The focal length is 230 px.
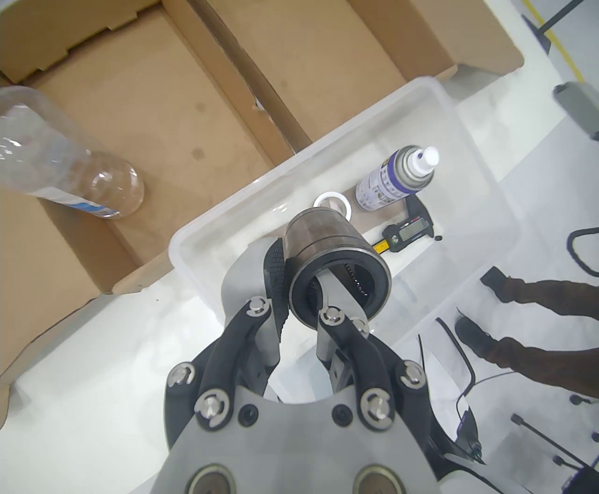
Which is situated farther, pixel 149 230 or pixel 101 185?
pixel 149 230

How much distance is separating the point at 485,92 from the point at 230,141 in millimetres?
410

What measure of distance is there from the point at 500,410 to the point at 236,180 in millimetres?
1784

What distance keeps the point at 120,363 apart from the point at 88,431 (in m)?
0.098

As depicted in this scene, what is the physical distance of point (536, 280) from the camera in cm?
118.9

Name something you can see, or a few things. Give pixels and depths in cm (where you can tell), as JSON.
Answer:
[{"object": "blue spray can", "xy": [397, 181], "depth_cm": 20.6}, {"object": "steel cylindrical bearing", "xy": [327, 238], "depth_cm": 11.7}, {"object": "white ring", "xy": [332, 201]}, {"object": "clear plastic bin", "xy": [300, 161]}, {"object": "digital caliper", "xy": [407, 230], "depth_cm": 28.9}]

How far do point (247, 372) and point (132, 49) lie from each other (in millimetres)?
388

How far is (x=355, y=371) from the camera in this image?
0.071 meters

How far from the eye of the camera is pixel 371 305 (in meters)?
0.122

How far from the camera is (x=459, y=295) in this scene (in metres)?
0.213

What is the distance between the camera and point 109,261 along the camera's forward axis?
21.7cm

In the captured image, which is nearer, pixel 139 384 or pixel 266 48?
pixel 139 384

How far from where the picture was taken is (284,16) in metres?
0.281

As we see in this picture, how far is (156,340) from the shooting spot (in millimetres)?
259

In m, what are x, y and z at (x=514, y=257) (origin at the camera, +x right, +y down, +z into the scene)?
(1.213, 0.002, 1.172)

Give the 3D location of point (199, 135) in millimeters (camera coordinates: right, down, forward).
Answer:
(-115, -146, 265)

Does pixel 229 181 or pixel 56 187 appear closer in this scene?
pixel 56 187

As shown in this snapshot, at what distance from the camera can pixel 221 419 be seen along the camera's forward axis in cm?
5.7
